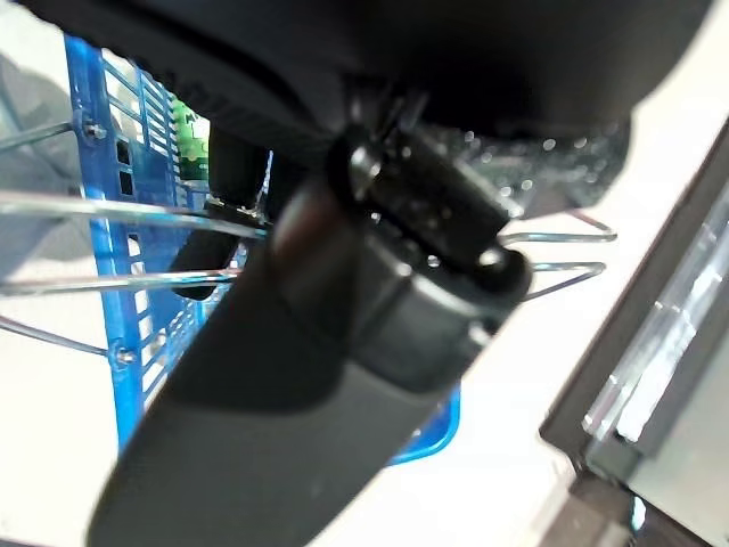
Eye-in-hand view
Where along the depth axis is the spot at 635,198, counting from the camera? No need to be exact.
about 0.95 m
Does the gap between the lens and the spot at 510,507 exceed 3 m? Answer yes or no.
no
Say which is nearer to the lens: the spot at 680,135 or the spot at 78,474.
the spot at 78,474
Could you check if the spot at 599,411 is closer to the camera than 0.4 m? Answer yes or no.
no
